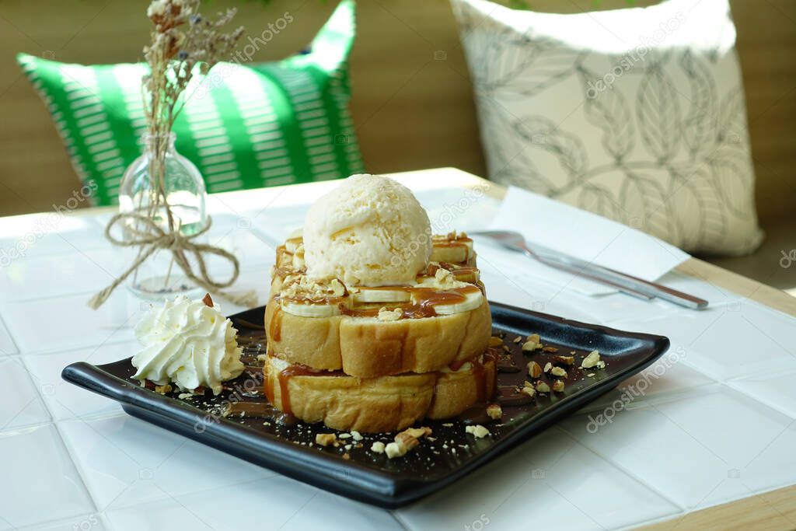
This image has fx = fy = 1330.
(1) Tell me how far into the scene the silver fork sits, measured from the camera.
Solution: approximately 86.0 cm
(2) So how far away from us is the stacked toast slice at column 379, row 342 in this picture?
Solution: approximately 63.4 cm
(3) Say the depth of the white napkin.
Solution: approximately 91.1 cm
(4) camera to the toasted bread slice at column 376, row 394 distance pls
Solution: approximately 63.4 cm
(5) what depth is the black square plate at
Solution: approximately 61.0 cm
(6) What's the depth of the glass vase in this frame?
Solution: approximately 83.8 cm
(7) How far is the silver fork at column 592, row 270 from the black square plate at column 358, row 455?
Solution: approximately 29.9 cm
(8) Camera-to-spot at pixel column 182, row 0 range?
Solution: approximately 77.6 cm
